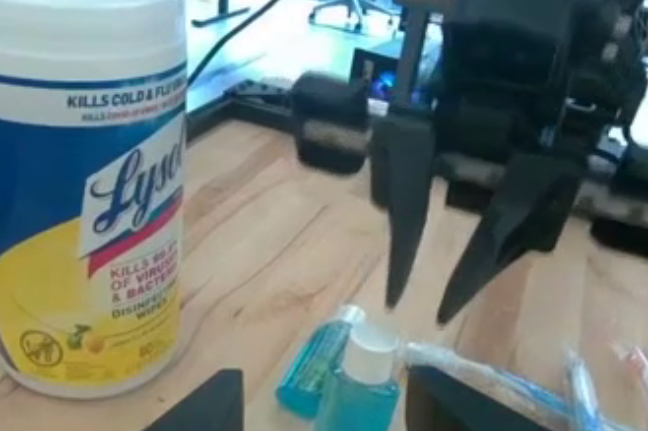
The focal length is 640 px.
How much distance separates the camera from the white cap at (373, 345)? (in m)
0.284m
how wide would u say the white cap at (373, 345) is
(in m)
0.023m
